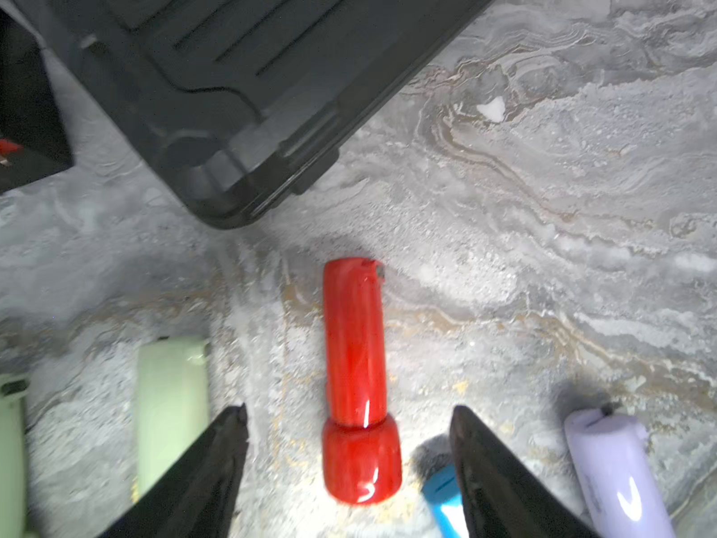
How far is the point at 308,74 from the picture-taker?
12.9 cm

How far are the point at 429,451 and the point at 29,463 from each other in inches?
9.83

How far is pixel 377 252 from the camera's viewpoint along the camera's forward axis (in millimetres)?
206

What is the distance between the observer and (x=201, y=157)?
12.8 centimetres

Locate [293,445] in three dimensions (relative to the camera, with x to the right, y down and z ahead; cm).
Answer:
(-4.2, 10.6, 19.7)

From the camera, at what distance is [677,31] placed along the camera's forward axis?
0.757ft

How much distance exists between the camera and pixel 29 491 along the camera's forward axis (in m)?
0.183

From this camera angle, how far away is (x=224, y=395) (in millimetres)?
195

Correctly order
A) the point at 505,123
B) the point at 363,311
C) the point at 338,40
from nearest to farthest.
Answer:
the point at 338,40 < the point at 363,311 < the point at 505,123

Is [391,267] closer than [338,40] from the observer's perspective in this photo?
No

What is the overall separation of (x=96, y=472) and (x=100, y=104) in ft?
0.664

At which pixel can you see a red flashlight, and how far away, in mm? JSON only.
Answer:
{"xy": [355, 364], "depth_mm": 170}

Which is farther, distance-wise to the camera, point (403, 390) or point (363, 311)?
point (403, 390)

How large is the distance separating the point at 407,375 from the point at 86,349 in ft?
0.684

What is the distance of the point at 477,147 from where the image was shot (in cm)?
21.5

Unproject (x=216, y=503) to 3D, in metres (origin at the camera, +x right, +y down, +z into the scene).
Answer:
(-0.037, 0.056, 0.078)

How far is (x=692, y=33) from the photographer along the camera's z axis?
0.231 m

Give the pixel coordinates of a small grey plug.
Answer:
(378,269)

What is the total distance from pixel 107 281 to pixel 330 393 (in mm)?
161
